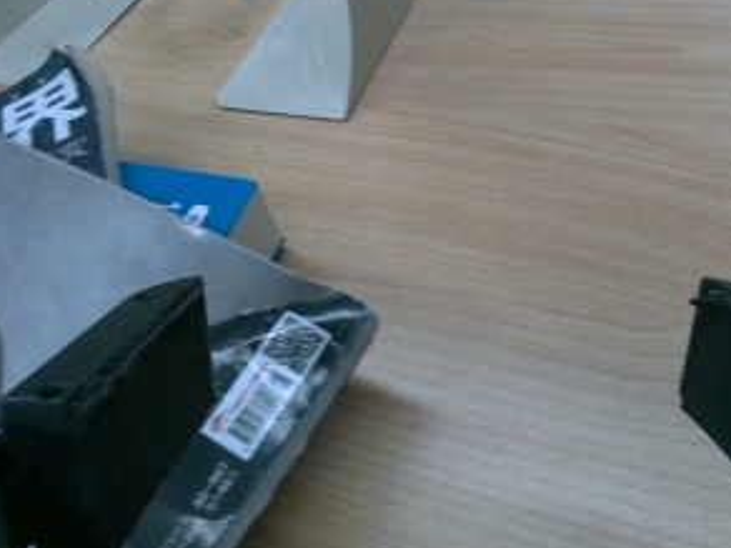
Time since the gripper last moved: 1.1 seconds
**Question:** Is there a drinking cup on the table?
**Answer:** No, there is no drinking cup in view.

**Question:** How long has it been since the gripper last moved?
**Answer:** 1.1 seconds

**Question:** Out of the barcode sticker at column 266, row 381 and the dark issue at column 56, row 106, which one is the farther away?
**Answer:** Farther: the dark issue

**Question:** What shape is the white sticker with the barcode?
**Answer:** A rectangle

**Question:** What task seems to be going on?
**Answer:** Picking up or arranging books

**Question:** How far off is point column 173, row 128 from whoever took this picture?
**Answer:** Roughly 0.303 meters from the viewpoint.

